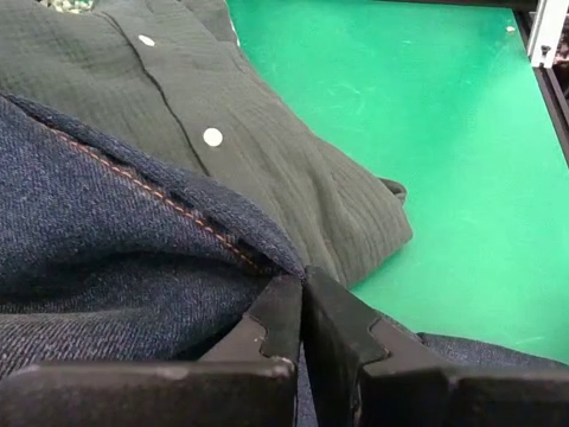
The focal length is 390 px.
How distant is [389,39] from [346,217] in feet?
0.910

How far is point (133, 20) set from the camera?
10.31 inches

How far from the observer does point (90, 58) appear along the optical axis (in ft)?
0.757

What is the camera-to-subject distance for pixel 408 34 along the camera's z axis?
43.4cm

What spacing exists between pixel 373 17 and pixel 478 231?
0.944 feet

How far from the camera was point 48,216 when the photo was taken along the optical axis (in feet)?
0.345

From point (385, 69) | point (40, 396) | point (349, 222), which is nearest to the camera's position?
point (40, 396)

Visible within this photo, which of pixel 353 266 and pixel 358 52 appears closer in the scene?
pixel 353 266

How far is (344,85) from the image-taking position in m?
0.382

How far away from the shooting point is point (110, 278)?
11.4cm

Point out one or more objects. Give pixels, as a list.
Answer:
- denim (11, 203)

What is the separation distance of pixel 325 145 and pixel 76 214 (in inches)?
7.06

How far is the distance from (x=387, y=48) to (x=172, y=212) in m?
0.383

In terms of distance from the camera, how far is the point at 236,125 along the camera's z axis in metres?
0.238

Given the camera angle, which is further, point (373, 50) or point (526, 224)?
point (373, 50)

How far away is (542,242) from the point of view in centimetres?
29.5

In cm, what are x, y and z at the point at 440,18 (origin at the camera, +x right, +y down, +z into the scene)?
(17.7, -22.3, 45.4)

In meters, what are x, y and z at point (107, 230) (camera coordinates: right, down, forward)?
(-0.051, 0.005, 0.106)
